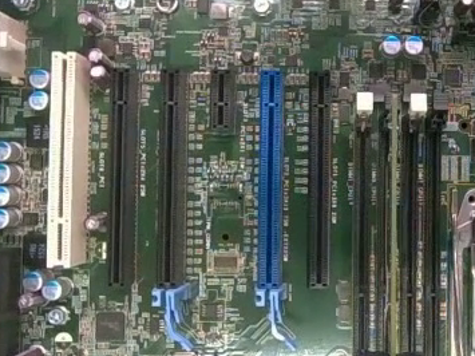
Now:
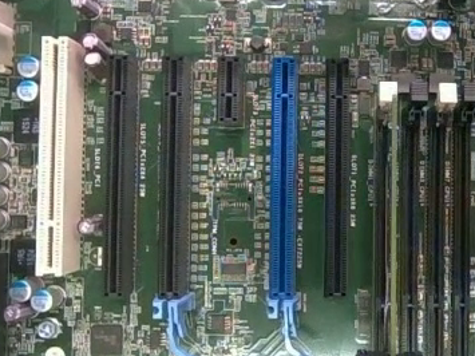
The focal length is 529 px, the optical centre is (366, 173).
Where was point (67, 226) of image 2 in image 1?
[75, 223]
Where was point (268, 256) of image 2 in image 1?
[256, 250]
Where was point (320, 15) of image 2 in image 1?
[304, 30]
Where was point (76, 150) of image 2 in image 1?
[83, 154]
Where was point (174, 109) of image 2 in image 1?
[171, 116]
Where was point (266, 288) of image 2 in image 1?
[255, 279]
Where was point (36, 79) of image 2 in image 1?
[47, 90]
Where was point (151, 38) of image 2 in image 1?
[151, 52]
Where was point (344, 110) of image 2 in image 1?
[326, 117]
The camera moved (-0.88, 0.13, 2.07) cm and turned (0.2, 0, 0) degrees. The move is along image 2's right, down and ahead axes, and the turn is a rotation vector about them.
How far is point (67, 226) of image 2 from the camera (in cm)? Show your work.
Match in image 1: (75, 223)
Lens distortion: small
With the camera's turn undone = (75, 223) rotated by (-0.2, 0, 0) degrees = (75, 225)
Parallax in x = 75 - 67 = 8 px, too small to triangulate
Depth by eye ≈ 19.3 cm
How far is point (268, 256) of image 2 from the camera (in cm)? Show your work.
Match in image 1: (256, 250)
Lens distortion: small
With the camera's turn undone = (256, 250) rotated by (-0.2, 0, 0) degrees = (256, 252)
Parallax in x = 256 - 268 = -12 px
Pixels from centre = 256 - 366 = -110 px
Depth = (focal length · move right - pixels from centre · move ahead) / parallax = (529 · (-0.88) - (-110) · 2.07) / (-12) = (-465.52 - (-227.7)) / (-12) = -237.82 / (-12) = 19.8 cm
